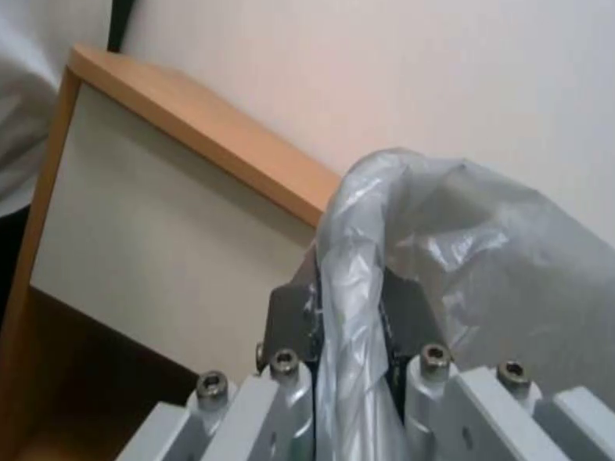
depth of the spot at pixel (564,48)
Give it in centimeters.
It's about 57.1 centimeters away.
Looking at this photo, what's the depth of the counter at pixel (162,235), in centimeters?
Close to 34.6 centimeters.
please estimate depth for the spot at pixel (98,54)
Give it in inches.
Depth: 13.5 inches.
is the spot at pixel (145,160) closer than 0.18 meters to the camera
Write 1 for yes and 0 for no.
0
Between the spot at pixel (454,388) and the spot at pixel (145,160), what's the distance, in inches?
Straight line: 12.1 inches.
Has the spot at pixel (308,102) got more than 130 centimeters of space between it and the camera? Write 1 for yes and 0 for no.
0
